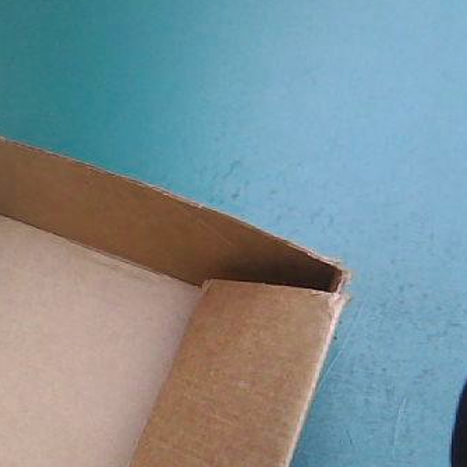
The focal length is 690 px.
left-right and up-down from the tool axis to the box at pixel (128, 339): Left: 0.040 m / down: 0.126 m.
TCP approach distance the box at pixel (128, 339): 0.252 m.
